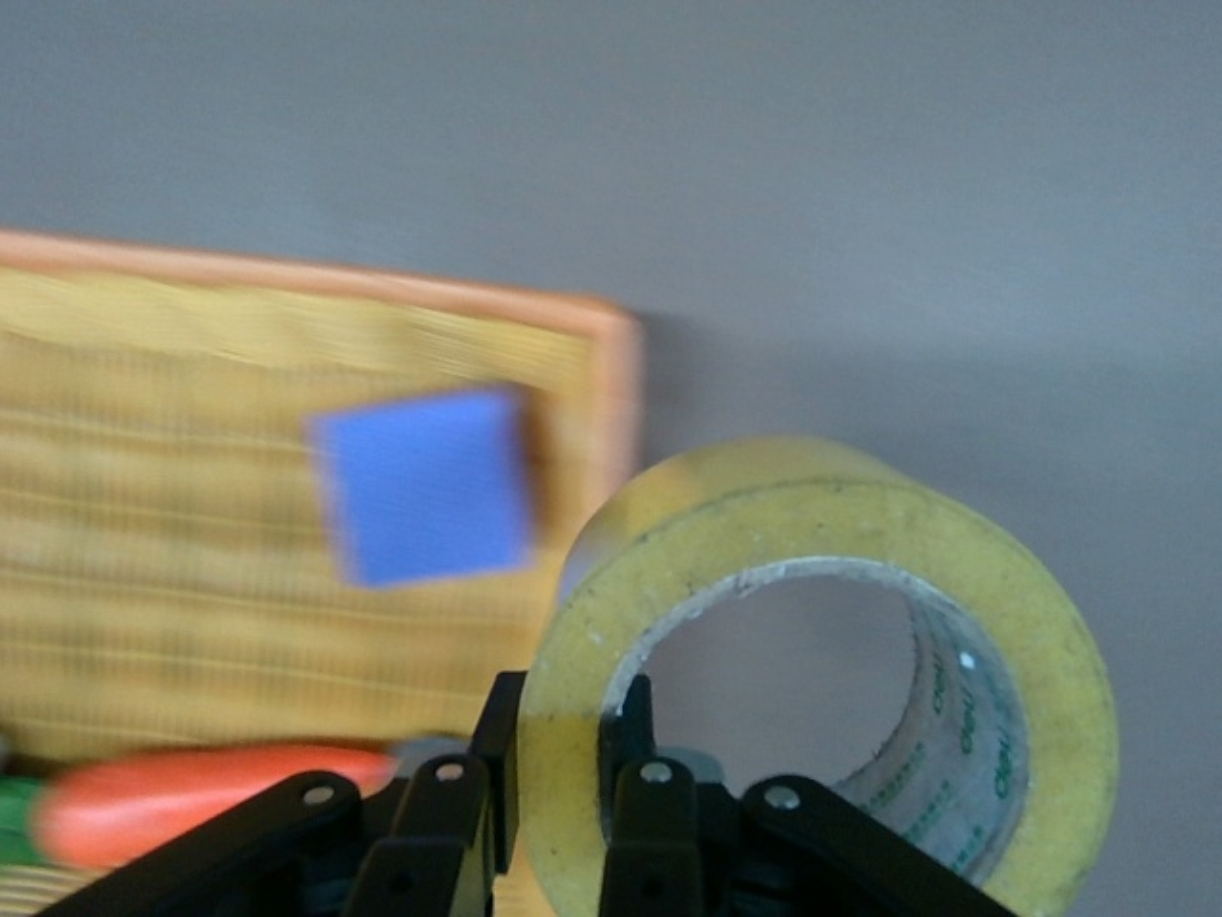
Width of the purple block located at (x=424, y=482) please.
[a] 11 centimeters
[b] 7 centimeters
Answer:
b
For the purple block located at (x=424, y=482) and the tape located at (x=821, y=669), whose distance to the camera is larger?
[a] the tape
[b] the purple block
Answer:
a
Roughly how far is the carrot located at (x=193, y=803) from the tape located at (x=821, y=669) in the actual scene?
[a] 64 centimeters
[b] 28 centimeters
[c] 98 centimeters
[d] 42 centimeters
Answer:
b
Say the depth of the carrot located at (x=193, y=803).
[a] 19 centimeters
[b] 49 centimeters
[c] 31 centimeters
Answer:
c
